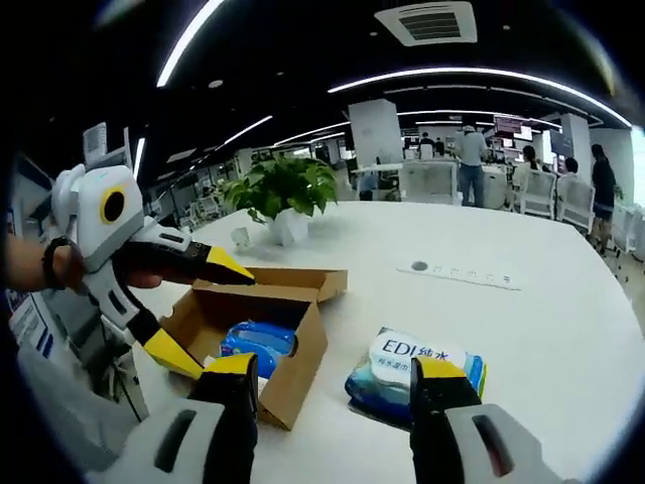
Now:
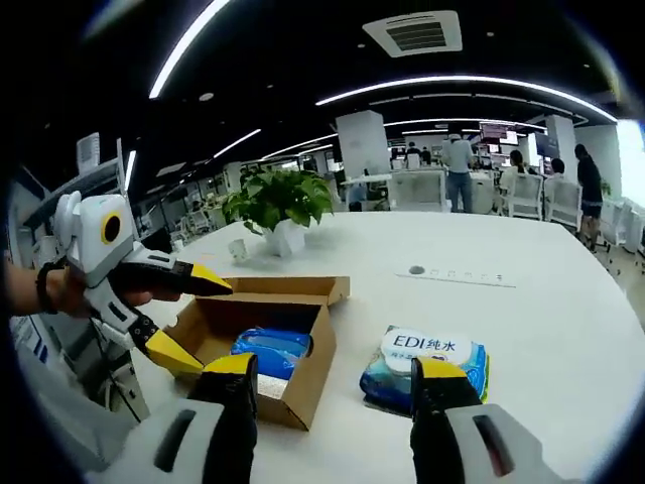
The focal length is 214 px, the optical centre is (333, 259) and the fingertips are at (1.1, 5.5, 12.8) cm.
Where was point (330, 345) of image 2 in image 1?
[319, 343]
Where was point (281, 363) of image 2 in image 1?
[267, 361]
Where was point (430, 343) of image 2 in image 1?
[422, 351]
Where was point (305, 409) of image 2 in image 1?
[286, 410]
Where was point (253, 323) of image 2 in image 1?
[245, 316]
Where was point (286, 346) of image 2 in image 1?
[274, 343]
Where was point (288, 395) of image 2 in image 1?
[266, 396]
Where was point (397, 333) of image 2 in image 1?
[388, 337]
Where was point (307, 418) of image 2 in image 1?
[289, 419]
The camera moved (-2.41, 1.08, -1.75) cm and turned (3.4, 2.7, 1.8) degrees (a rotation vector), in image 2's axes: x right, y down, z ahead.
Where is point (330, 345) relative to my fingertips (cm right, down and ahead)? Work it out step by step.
In image 1: (319, 343)
Lens distortion: small
Corrected for the turn = (319, 343) rotated by (-3.4, -2.7, -1.8) degrees = (311, 359)
Parallax in x = 311 - 330 = -19 px
Pixels from centre = 311 - 333 = -22 px
Depth = (focal length * move right - pixels from centre * move ahead) / parallax = (214 * (-2.41) - (-22) * (-1.75)) / (-19) = (-515.74 - 38.5) / (-19) = -554.24 / (-19) = 29.2 cm
Right of the camera ~ -0.5 cm
Down from the camera ~ 12.4 cm
Offset = (right, down, depth) - fingertips = (-0.5, 12.4, 29.2) - (1.1, 5.5, 12.8) = (-1.6, 6.9, 16.4) cm
Would the fingertips close on that exact spot? no
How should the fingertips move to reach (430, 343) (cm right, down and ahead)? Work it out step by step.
In image 1: (422, 351)
Lens distortion: significant, but it mostly cancels in the depth
Corrected for the turn = (422, 351) rotated by (-3.4, -2.7, -1.8) degrees = (416, 362)
Parallax in y = 362 - 343 = 19 px
Pixels from centre = 362 - 259 = 103 px
Depth = (focal length * move down - pixels from centre * move ahead) / parallax = (214 * 1.08 - 103 * (-1.75)) / 19 = (231.12 - (-180.25)) / 19 = 411.37 / 19 = 21.7 cm
Right of the camera ~ 11.4 cm
Down from the camera ~ 9.7 cm
Offset = (right, down, depth) - fingertips = (11.4, 9.7, 21.7) - (1.1, 5.5, 12.8) = (10.3, 4.2, 8.9) cm
Would the fingertips close on that exact spot? no
